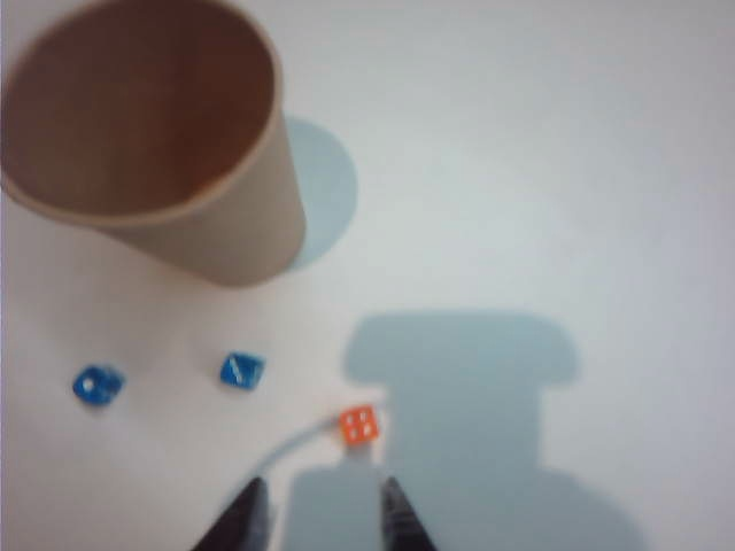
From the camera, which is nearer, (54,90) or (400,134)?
(54,90)

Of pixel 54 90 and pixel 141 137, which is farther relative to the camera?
pixel 141 137

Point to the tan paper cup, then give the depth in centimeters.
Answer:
(161, 149), 19.6 centimeters

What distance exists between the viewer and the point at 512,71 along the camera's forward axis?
241 mm

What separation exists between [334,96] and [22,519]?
0.701 ft

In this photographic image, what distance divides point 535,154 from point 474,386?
104 millimetres

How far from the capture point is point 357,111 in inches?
9.43

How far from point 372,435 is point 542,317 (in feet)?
0.26

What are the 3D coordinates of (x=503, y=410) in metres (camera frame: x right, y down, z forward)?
(0.049, 0.051, 0.196)

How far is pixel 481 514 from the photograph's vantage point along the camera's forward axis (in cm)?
18.6

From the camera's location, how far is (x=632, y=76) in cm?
23.7

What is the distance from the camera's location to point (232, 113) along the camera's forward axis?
186 millimetres

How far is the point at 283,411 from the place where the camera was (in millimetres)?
201

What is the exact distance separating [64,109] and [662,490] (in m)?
0.23

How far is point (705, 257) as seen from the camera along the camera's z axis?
20.9 centimetres

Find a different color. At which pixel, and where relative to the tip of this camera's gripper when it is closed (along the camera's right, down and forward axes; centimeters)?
(360,427), offset (0.4, 1.8, 9.1)

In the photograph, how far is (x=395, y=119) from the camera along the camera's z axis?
0.778ft

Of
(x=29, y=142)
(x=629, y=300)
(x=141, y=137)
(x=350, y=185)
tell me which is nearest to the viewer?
(x=29, y=142)

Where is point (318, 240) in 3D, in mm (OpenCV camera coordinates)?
(-24, -14, 221)
